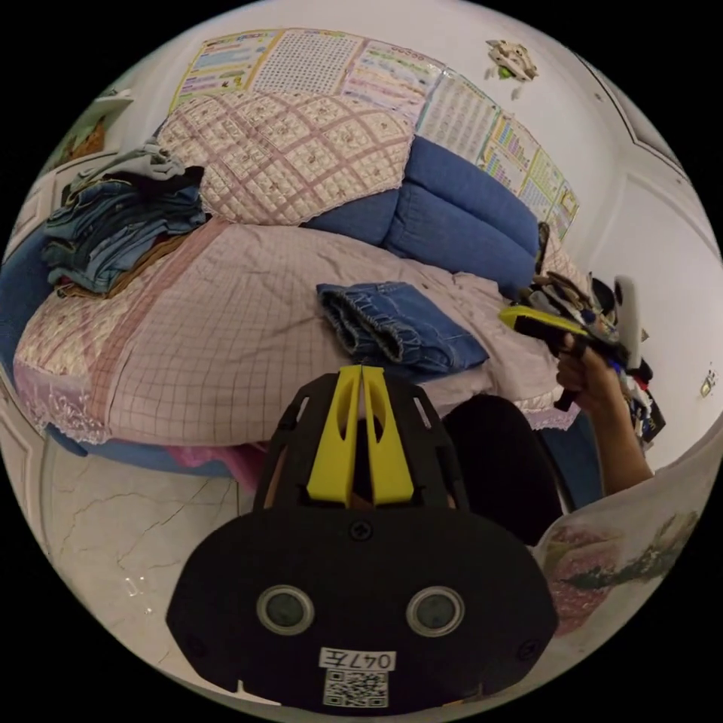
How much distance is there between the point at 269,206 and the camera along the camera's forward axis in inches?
44.03

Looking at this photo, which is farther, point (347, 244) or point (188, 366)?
point (347, 244)

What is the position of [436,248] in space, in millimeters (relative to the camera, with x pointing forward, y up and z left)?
(1648, 1077, -624)

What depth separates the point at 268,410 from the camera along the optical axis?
0.466m

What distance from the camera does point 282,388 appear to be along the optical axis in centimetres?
51.0

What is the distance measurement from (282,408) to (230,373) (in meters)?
0.167

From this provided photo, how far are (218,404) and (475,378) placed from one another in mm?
868

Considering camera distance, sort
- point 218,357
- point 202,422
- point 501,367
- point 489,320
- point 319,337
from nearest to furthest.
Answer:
point 202,422
point 218,357
point 319,337
point 501,367
point 489,320

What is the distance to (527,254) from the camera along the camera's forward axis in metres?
1.970

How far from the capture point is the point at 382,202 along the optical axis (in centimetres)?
134.8

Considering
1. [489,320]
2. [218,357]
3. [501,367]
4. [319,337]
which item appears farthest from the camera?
[489,320]

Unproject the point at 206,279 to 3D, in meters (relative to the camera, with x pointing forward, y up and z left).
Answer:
(0.668, 0.368, 0.643)

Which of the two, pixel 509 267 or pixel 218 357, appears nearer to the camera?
pixel 218 357

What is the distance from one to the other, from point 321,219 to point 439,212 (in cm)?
101.7

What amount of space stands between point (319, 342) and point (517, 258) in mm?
2618

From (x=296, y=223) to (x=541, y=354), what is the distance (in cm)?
208.2

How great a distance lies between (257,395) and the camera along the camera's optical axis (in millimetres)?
475

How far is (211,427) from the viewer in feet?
1.280

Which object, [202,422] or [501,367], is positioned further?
[501,367]

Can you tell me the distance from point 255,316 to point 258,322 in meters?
0.033

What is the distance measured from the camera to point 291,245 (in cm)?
109.5

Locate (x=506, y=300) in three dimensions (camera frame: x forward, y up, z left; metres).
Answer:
(2.041, 0.794, -1.604)

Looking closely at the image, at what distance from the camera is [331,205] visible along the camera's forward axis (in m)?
1.229
